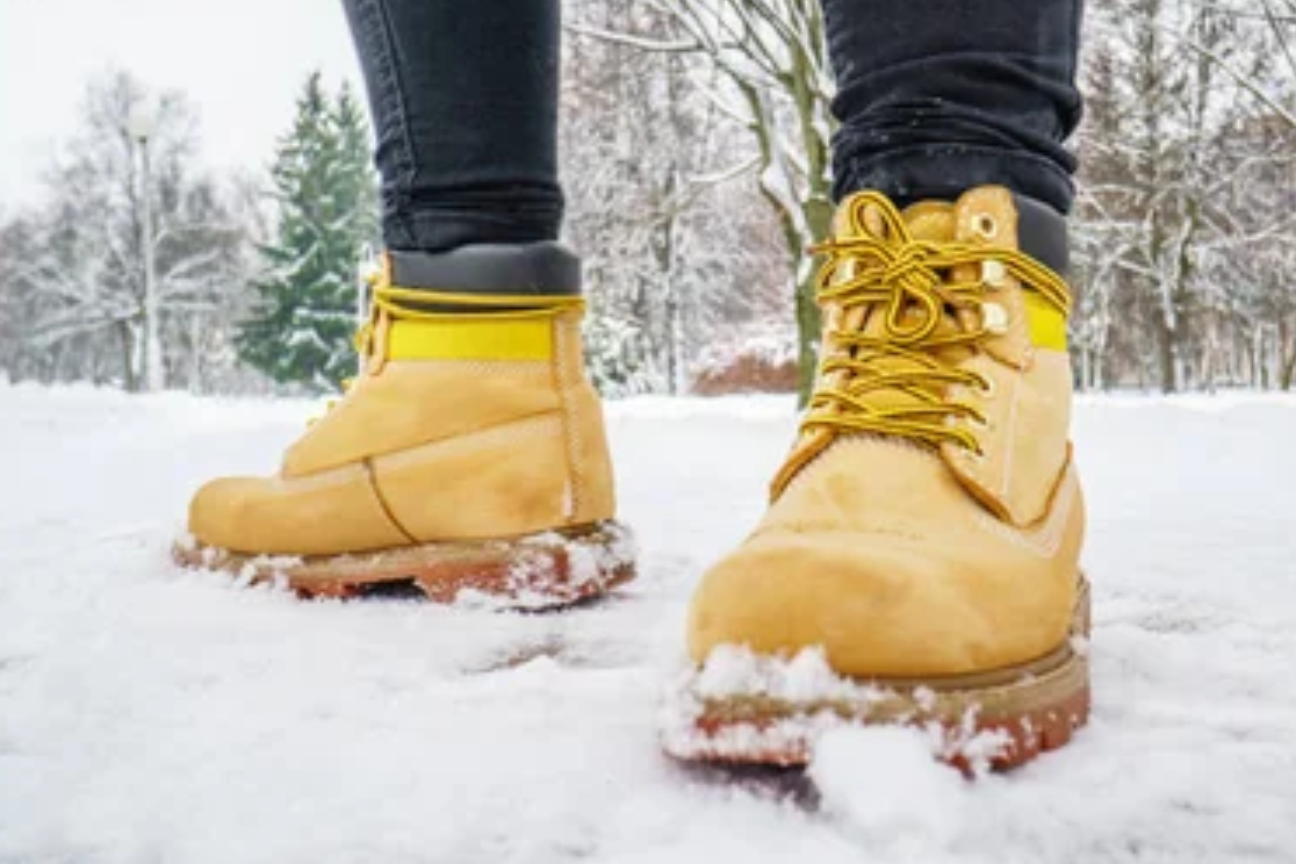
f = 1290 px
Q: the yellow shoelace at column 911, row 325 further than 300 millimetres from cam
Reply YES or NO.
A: YES.
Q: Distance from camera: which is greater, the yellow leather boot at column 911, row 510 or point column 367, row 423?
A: Point column 367, row 423.
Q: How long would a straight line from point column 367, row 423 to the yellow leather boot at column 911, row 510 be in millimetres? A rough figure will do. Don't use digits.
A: Three hundred ten millimetres.
